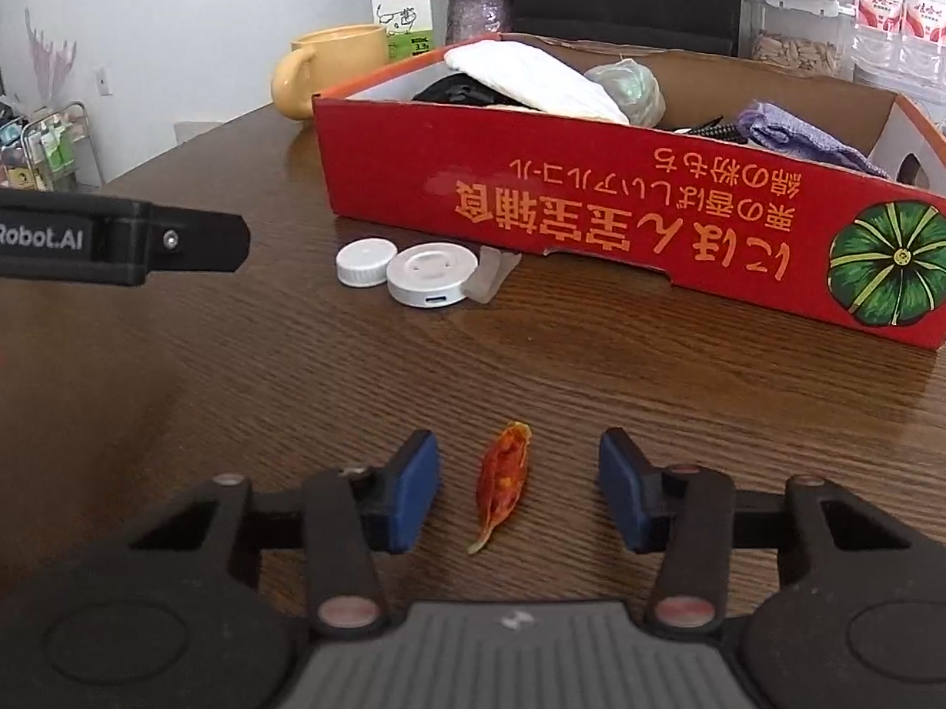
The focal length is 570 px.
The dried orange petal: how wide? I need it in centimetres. 1.4 cm
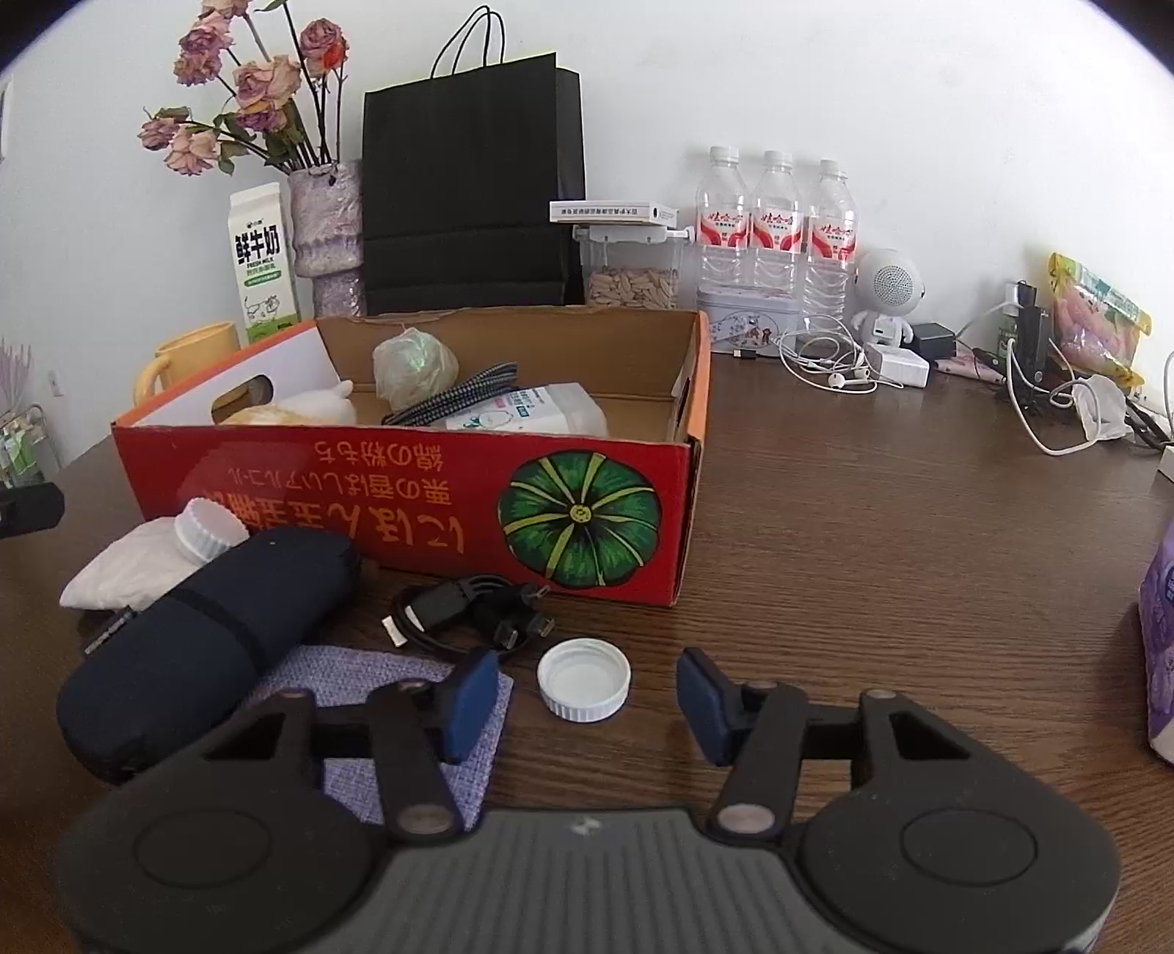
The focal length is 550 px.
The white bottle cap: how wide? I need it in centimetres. 3.1 cm
